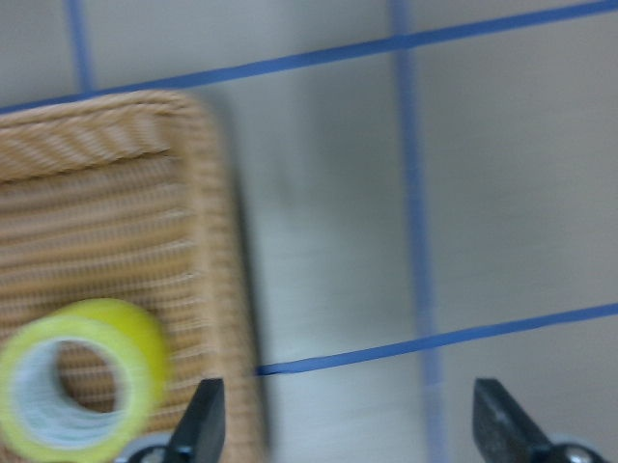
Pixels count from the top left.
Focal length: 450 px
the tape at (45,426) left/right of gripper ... left
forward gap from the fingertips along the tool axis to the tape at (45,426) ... 5.4in
